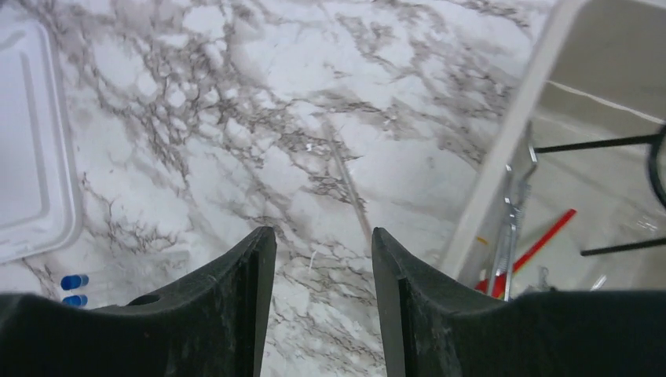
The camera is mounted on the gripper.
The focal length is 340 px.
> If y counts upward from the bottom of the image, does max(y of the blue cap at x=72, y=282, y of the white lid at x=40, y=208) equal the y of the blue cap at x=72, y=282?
no
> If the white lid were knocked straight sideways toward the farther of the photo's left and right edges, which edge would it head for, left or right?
right
